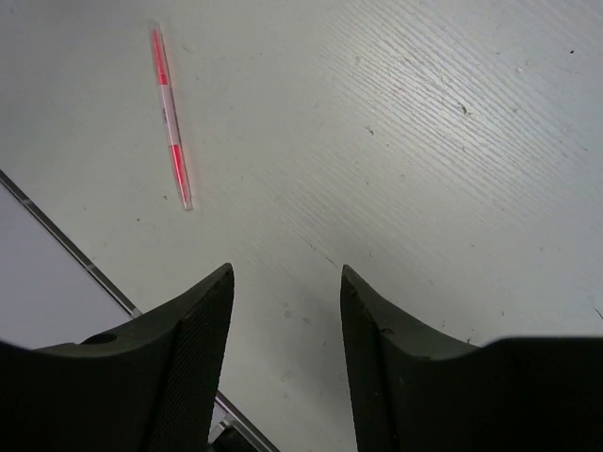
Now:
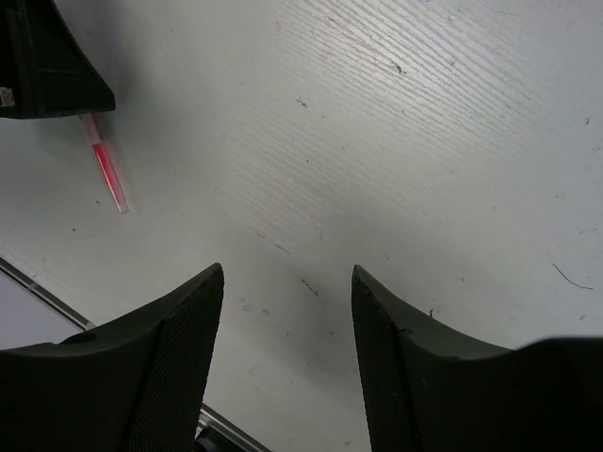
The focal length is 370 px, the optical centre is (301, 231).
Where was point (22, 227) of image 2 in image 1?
[92, 212]
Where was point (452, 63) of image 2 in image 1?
[515, 110]
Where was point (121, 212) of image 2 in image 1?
[185, 209]
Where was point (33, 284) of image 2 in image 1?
[90, 266]
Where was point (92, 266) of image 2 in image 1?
[149, 255]
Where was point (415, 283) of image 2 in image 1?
[455, 311]
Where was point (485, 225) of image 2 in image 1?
[531, 263]
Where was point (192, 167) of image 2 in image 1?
[259, 176]
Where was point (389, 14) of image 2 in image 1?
[461, 61]
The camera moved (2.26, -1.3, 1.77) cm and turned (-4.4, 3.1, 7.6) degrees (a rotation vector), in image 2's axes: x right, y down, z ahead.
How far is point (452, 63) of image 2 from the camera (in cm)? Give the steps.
Same point in image 1: (515, 110)
Lens distortion: small
With the camera's turn undone = (515, 110) rotated by (4.4, -3.1, -7.6) degrees = (476, 55)
Parallax in x = 476 - 452 = 24 px
Pixels from centre = 476 - 301 = 175 px
Depth = (focal length * move right - pixels from centre * move ahead) / parallax = (370 * 2.26 - 175 * 1.77) / 24 = (836.2 - 309.75) / 24 = 526.45 / 24 = 21.9 cm
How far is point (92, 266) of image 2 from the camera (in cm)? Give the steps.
Same point in image 1: (149, 255)
Lens distortion: small
With the camera's turn undone = (149, 255) rotated by (4.4, -3.1, -7.6) degrees = (129, 248)
Parallax in x = 129 - 92 = 37 px
Pixels from centre = 129 - 301 = -172 px
Depth = (focal length * move right - pixels from centre * move ahead) / parallax = (370 * 2.26 - (-172) * 1.77) / 37 = (836.2 - (-304.44)) / 37 = 1140.64 / 37 = 30.8 cm
